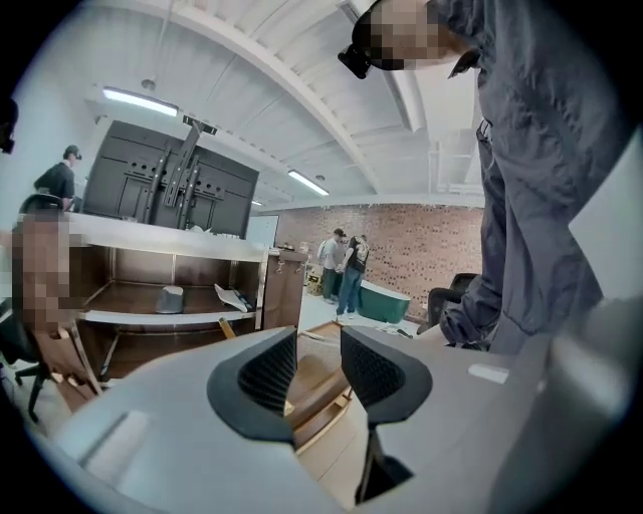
Next, the distance between point (398, 318) and point (444, 250). Report lengths in feet.
~5.4 feet

Let me know the depth of point (444, 250). Report lengths in feet.
It's about 8.4 feet away.

Give me the range from the camera to point (385, 296). Report lengths in feet.
Somewhere near 8.8 feet.

Of point (398, 318) and point (282, 207), which has the smaller depth?
Point (398, 318).

